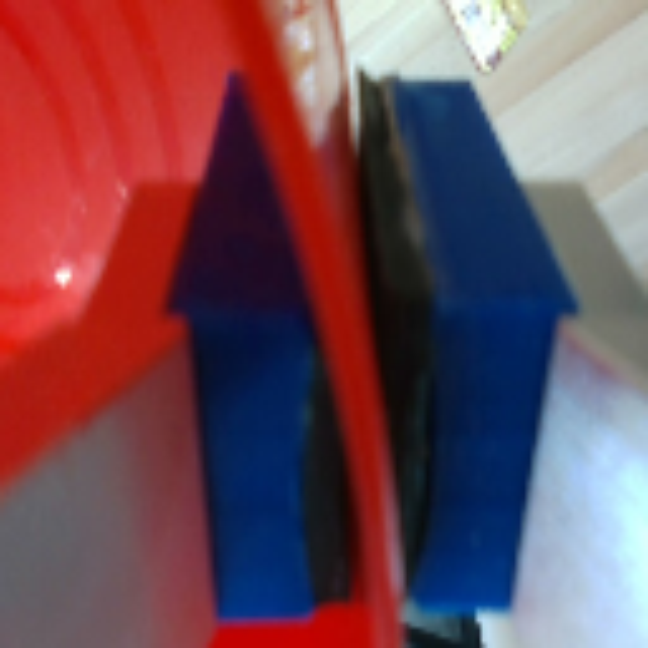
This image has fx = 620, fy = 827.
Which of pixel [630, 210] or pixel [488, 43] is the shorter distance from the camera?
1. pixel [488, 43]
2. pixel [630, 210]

1

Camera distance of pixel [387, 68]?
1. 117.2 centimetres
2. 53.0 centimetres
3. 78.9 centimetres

2

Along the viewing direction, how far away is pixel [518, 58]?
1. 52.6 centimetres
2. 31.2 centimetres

1

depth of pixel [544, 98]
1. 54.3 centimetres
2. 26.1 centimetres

1

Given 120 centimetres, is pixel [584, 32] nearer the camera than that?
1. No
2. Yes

2

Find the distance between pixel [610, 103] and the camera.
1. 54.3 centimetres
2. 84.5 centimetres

1

